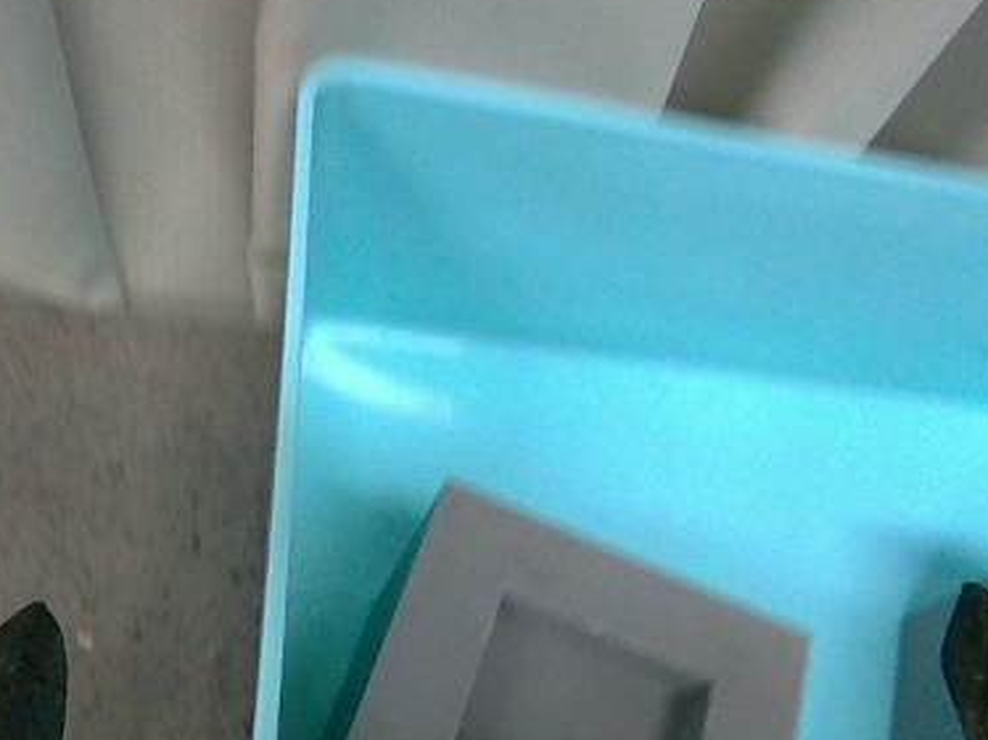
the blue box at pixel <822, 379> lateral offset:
5.8 inches right.
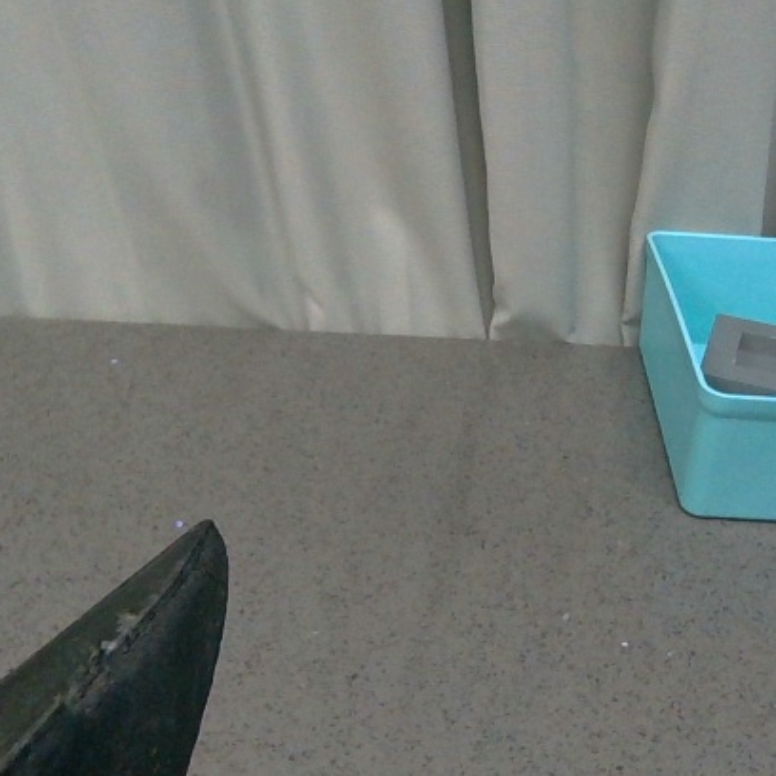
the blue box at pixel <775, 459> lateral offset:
7.0 inches right.
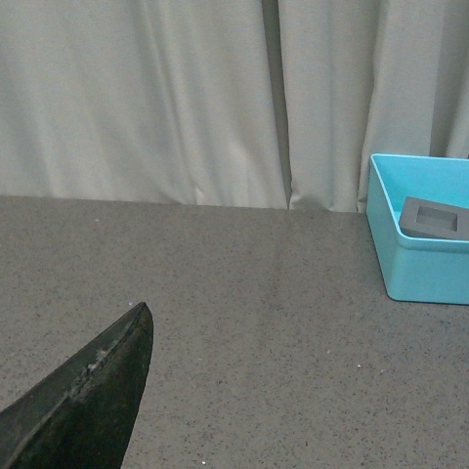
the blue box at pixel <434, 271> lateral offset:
7.0 inches right.
